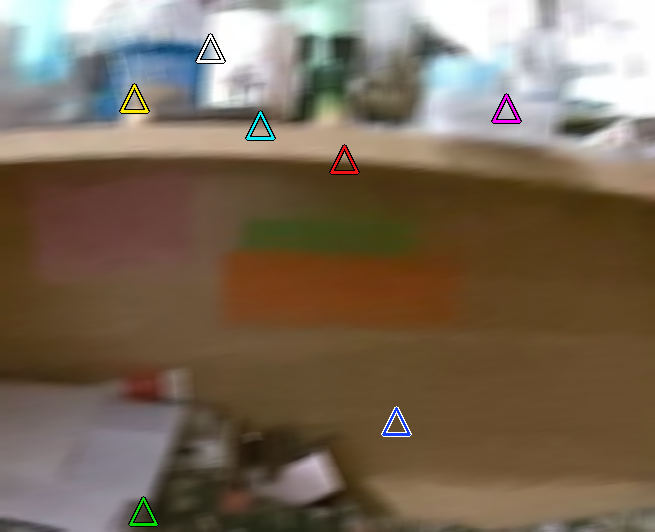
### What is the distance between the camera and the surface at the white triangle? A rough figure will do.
0.31m

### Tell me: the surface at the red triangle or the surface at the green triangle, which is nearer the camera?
The surface at the red triangle

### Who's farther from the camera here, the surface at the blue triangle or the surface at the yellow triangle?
The surface at the blue triangle

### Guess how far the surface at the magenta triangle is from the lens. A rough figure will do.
0.26m

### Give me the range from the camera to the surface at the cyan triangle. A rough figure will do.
0.29m

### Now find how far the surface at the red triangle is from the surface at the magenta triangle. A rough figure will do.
0.08m

